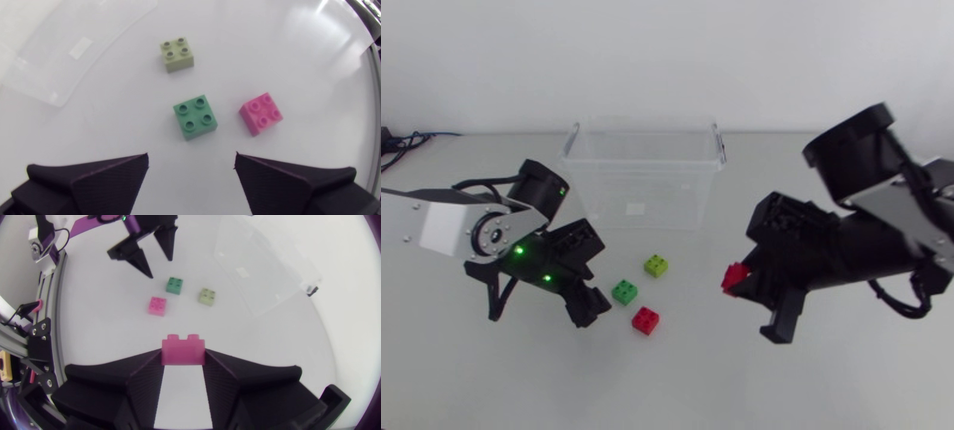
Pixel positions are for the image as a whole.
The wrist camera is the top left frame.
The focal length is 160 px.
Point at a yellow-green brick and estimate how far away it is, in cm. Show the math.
Position in the image: (177, 54)
Edge pixels: (164, 57), (190, 50)
Size in the image = sqrt((190 - 164)**2 + (57 - 50)**2) = 27 px
Physical size ~ 2.8 cm
Depth = focal length * physical size / size in the image = 160 * 2.8 / 27 = 16.6 cm
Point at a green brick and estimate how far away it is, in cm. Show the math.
Position in the image: (196, 116)
Edge pixels: (189, 100), (202, 134)
Size in the image = sqrt((202 - 189)**2 + (134 - 100)**2) = 36 px
Physical size ~ 3.2 cm
Depth = focal length * physical size / size in the image = 160 * 3.2 / 36 = 14.2 cm
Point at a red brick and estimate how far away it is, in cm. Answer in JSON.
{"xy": [260, 113], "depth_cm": 14.0}
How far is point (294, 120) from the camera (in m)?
0.155
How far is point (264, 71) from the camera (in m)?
0.174
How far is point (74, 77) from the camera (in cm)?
18.5
